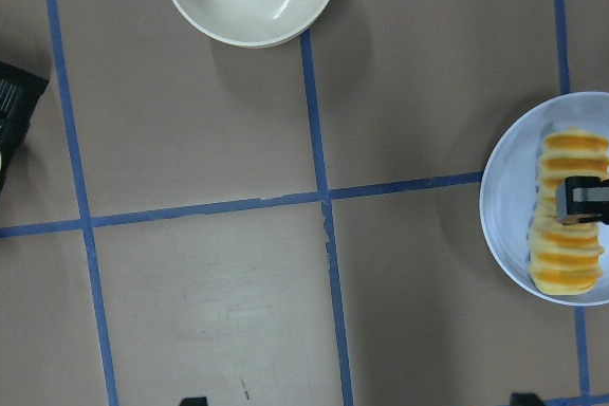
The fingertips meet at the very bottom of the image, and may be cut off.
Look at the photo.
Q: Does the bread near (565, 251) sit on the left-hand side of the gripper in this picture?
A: No.
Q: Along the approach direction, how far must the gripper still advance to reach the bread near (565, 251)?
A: 28.4 cm.
